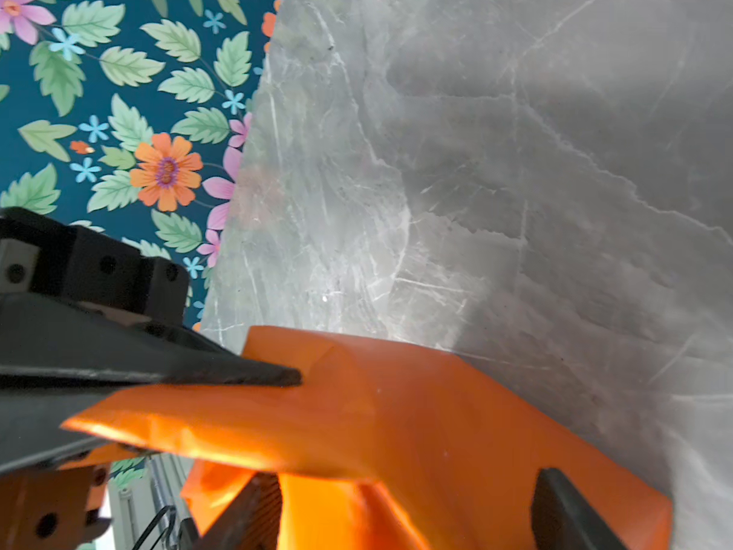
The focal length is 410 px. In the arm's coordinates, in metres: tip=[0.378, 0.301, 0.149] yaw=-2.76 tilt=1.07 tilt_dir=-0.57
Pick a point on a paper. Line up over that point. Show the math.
Paper: at (394, 521)
Going straight down, the gripper lands at: (399, 488)
Gap right in the image ≈ 0.008 m
Gap up in the image ≈ -0.003 m
Image right, in the arm's axes = (cos(yaw), sin(yaw)) = (cos(-2.76), sin(-2.76)) = (-0.928, -0.372)
Image up, in the arm's axes = (-sin(yaw), cos(yaw)) = (0.372, -0.928)
Move = gap right · image right + gap up · image up = 0.008 · (-0.928, -0.372) + (-0.003) · (0.372, -0.928) = (-0.009, 0.000) m
Target = tip + move = (0.378, 0.301) + (-0.009, 0.000) = (0.369, 0.301) m
Length of the move = √((-0.009)² + 0.000²) = 0.009 m
Lined up before moving (within 0.02 m)? 0.009 < 0.02, so yes
